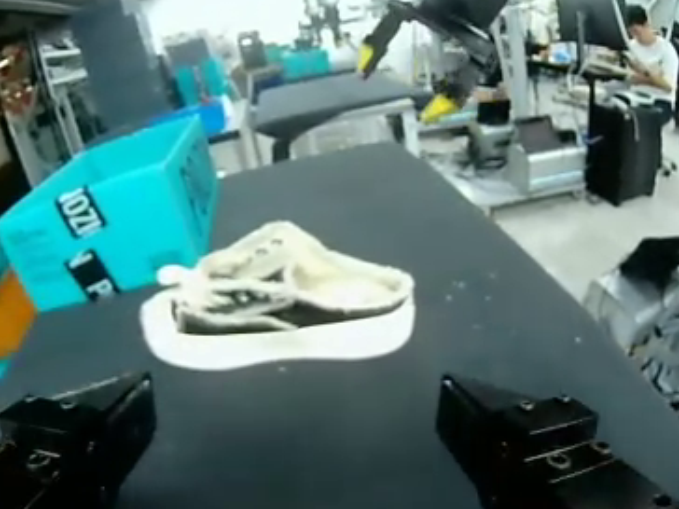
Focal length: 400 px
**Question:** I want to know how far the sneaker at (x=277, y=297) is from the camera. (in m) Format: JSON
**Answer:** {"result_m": 0.307}

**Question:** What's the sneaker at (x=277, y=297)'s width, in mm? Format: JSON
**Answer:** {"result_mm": 124}

